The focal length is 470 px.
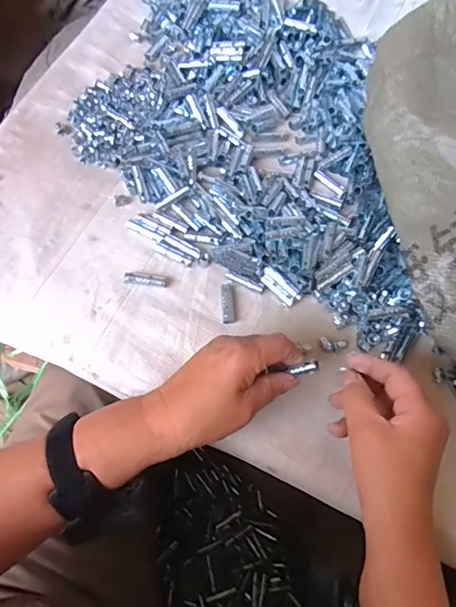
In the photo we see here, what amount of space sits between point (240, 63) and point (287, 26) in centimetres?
7.6

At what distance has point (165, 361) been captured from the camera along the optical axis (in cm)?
44.6

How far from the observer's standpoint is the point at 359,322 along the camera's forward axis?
47.4cm

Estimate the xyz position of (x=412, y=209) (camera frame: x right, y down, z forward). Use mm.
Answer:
(176, -89, 446)

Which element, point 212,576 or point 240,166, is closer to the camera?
point 240,166

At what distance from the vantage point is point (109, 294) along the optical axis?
0.465m

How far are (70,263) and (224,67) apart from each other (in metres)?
0.304

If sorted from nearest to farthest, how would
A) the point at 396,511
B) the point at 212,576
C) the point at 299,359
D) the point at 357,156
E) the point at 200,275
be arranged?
the point at 396,511, the point at 299,359, the point at 200,275, the point at 357,156, the point at 212,576

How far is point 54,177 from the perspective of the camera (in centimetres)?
51.6

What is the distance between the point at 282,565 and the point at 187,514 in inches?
5.86

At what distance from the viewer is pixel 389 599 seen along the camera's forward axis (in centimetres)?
31.3

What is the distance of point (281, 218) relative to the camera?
48.5 centimetres

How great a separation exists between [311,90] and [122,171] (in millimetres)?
248

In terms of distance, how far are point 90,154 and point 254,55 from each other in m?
0.232

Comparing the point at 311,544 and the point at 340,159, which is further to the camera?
the point at 311,544

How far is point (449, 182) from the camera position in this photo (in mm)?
431

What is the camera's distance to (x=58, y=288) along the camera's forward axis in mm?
462

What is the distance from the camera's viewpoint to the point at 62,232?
0.491 meters

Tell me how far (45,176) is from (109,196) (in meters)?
0.074

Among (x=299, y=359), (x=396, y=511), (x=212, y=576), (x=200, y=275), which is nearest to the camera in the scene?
(x=396, y=511)

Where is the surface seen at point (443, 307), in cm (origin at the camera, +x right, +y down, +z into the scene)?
(19.1, 0.4, 41.4)

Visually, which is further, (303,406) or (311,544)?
(311,544)

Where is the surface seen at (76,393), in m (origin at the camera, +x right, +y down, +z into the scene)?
(-0.172, 0.103, 0.532)
